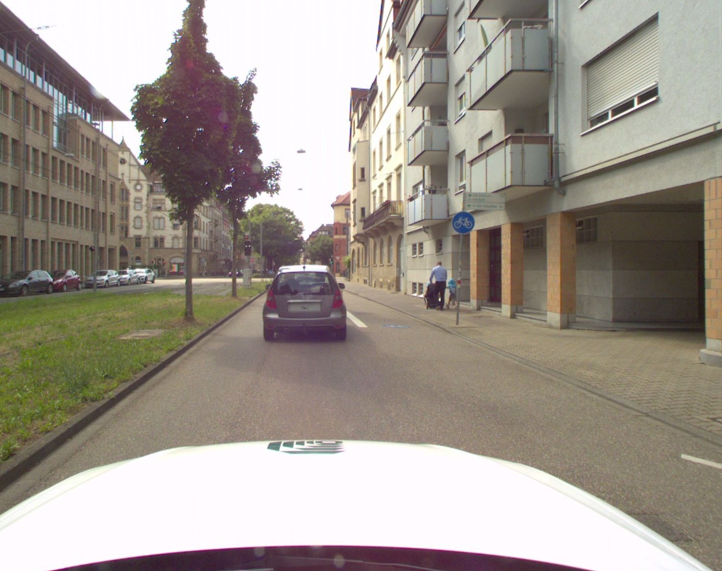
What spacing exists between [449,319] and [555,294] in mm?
3015

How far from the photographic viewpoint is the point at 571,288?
1194cm

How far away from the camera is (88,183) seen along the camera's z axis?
132 feet

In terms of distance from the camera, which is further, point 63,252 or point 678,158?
point 63,252

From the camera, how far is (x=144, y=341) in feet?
28.2

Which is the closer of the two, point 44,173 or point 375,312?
point 375,312

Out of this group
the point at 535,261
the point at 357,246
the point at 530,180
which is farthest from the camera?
the point at 357,246

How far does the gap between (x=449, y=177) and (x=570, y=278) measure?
8.95 meters

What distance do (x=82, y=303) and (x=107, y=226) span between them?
101 ft

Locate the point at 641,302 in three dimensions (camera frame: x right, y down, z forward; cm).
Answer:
(665, 38, 1226)

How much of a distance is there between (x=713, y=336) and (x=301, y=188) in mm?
39129

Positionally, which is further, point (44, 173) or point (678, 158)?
point (44, 173)

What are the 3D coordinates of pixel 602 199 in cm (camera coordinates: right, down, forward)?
(492, -178, 1032)

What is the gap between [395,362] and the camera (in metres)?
7.64

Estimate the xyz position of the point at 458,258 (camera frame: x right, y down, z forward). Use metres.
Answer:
(3.81, -1.13, 19.58)

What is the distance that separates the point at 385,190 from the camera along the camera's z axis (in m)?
33.1

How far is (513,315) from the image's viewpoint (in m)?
14.5

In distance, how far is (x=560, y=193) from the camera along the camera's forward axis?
1182cm

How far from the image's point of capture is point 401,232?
28.5 metres

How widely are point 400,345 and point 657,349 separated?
4.38 meters

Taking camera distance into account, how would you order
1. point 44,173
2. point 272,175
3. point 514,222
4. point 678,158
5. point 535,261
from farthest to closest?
point 44,173, point 272,175, point 535,261, point 514,222, point 678,158

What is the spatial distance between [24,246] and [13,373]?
31879 mm

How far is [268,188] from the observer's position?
20336 millimetres
